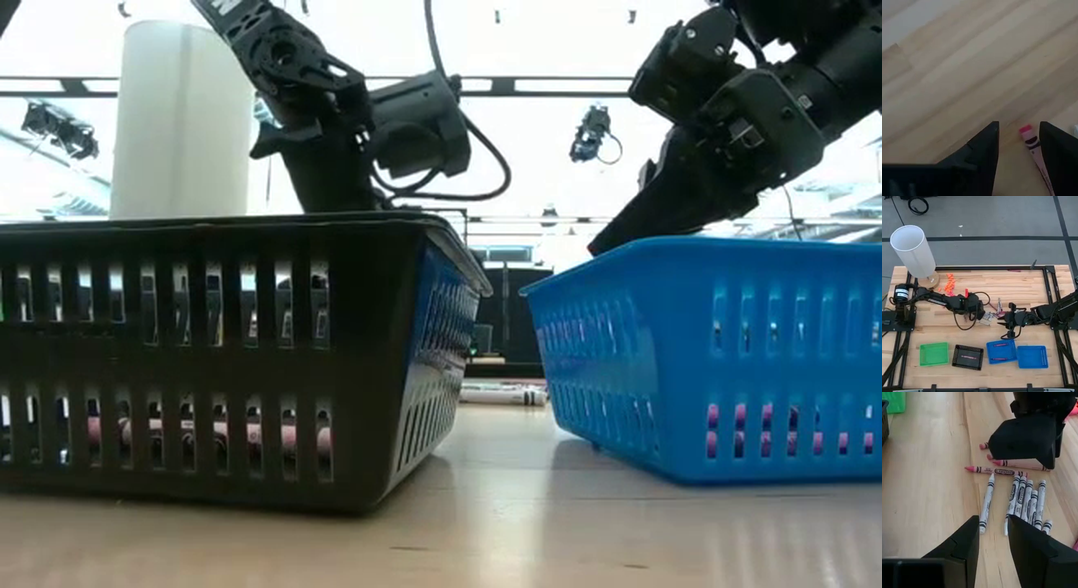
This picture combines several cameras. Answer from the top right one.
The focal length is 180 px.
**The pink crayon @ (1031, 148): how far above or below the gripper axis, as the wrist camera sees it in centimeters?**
1.5 down

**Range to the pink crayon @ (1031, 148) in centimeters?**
11.8

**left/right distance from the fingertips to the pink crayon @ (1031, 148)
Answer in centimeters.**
0.8 right

